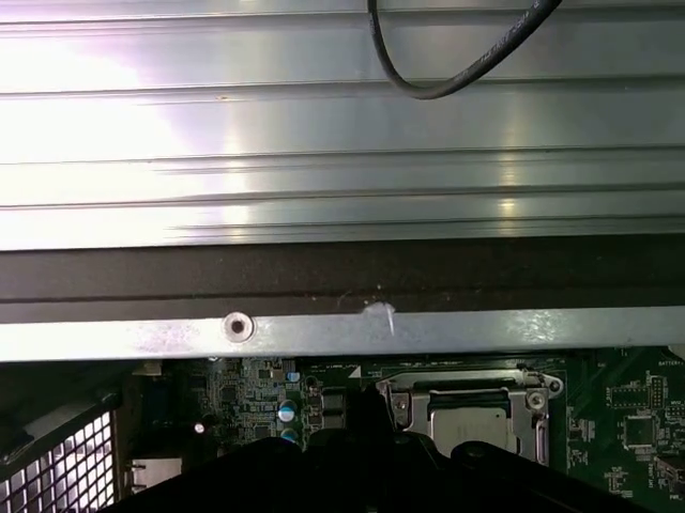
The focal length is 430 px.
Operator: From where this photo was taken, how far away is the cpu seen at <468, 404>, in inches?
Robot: 8.4 in
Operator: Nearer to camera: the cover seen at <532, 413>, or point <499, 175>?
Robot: The cover seen at <532, 413>
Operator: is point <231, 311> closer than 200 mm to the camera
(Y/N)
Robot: Y
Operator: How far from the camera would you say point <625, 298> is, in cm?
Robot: 6.9 cm
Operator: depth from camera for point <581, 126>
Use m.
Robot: 0.241 m
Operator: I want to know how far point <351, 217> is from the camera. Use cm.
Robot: 25.1 cm
